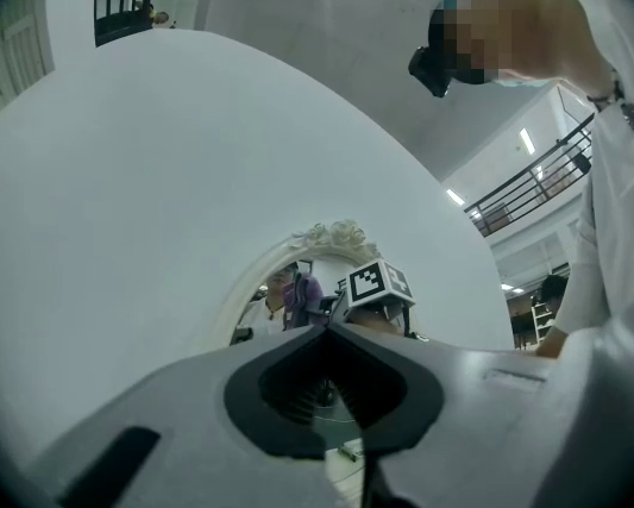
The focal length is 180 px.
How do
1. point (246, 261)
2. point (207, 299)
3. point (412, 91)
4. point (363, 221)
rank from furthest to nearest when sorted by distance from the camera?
point (412, 91), point (363, 221), point (246, 261), point (207, 299)

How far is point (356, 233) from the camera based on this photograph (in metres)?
0.471

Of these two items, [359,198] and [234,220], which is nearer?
[234,220]

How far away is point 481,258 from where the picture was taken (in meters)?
1.097

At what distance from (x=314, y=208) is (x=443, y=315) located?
604mm

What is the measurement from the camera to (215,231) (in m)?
0.353

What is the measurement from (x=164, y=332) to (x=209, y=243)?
18.9 cm

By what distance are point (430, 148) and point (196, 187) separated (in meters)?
4.953

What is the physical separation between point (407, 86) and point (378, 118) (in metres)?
0.951

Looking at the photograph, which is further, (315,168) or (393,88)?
(393,88)

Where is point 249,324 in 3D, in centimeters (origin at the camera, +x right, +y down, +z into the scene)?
(-13.7, 14.4, 34.4)

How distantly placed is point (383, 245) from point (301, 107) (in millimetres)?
813

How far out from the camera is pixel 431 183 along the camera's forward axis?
3.796 feet

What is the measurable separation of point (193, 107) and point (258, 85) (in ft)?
1.552

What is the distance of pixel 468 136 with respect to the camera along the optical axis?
283.8cm

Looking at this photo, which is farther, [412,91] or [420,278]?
[412,91]

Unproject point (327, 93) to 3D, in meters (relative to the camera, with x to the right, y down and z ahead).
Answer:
(0.078, -1.229, 1.076)

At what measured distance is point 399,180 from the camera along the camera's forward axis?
0.874m

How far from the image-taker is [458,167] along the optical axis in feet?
11.276

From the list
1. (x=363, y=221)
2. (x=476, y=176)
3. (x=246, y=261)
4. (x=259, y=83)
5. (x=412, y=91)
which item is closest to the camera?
(x=246, y=261)

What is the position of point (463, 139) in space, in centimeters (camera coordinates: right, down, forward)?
(337.6, -257.3, 294.8)

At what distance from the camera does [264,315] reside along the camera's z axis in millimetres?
371

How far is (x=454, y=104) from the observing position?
248.3cm
